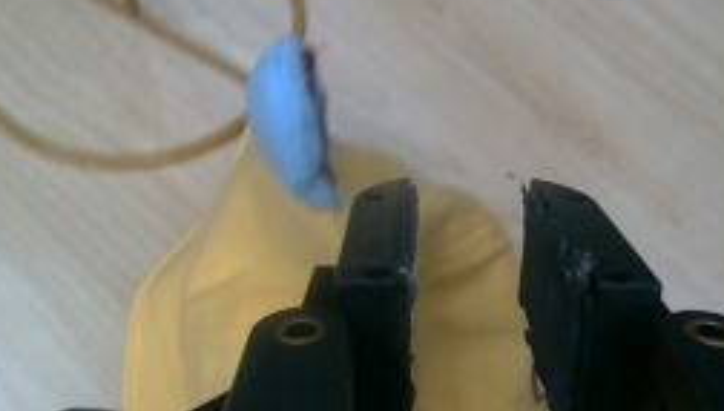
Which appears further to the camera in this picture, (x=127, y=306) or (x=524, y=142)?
(x=524, y=142)

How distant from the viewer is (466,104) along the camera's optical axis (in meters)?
0.31

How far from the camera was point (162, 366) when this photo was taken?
0.25 metres

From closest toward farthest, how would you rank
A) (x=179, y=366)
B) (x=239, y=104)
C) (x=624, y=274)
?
1. (x=624, y=274)
2. (x=179, y=366)
3. (x=239, y=104)

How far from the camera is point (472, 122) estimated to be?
1.010 feet

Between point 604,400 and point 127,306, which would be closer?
point 604,400

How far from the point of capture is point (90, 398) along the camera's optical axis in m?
0.25

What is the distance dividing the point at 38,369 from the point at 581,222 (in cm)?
23.5

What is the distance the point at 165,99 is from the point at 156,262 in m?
0.08

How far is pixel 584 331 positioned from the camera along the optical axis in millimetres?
75

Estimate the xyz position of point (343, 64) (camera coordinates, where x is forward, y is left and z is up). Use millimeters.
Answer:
(311, 9, 70)

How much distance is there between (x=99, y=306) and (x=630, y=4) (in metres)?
0.31

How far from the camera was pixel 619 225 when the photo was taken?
297 millimetres

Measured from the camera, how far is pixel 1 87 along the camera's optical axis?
29.0 cm

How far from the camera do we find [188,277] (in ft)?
0.85

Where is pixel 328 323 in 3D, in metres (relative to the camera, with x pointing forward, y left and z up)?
(0.073, 0.004, -0.014)

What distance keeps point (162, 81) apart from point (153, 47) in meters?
0.02

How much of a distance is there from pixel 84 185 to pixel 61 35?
0.08 m

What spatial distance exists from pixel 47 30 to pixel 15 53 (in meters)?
0.02

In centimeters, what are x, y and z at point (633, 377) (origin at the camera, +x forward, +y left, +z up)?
(7.5, -3.4, -2.2)

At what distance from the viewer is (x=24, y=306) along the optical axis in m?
0.26

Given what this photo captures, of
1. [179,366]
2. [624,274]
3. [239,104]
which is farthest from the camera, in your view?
[239,104]

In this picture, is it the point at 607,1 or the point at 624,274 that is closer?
the point at 624,274
